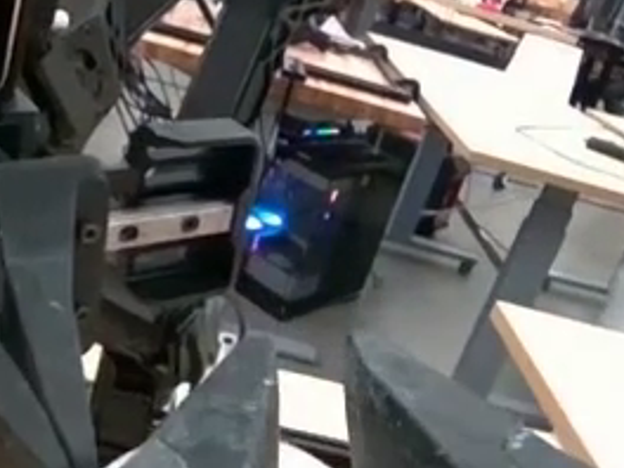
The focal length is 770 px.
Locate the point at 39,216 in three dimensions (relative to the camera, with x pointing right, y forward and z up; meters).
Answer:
(-0.062, 0.168, 0.004)

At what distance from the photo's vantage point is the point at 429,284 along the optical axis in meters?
2.94

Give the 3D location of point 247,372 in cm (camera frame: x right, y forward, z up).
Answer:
(-0.8, 8.9, -1.6)

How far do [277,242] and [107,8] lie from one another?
2.10 meters

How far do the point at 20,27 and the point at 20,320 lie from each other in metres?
0.08

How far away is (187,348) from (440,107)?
65.92 inches

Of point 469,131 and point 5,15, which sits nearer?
point 5,15

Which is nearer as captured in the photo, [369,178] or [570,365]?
[570,365]

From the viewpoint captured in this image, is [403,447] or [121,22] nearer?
[403,447]

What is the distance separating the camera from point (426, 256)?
3.19 meters

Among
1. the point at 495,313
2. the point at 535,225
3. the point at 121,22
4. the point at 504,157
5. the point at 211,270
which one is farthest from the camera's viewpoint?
the point at 535,225

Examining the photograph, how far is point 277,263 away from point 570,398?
1.62 metres

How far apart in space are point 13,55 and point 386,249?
295.6 cm

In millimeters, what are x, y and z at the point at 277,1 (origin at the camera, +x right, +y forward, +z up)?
(-21, 446, 135)

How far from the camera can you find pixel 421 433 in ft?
0.25

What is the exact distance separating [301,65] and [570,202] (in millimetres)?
760

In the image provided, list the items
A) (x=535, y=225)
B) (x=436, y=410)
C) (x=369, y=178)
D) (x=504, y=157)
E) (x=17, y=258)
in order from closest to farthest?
(x=436, y=410) → (x=17, y=258) → (x=504, y=157) → (x=535, y=225) → (x=369, y=178)

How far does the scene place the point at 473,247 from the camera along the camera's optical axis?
3425 millimetres

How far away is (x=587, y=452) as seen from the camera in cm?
75.9

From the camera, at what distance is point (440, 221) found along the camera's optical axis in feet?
11.14

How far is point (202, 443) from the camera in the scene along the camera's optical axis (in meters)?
0.07

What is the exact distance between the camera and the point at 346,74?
6.850 feet

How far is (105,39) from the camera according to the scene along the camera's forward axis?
12.37 inches
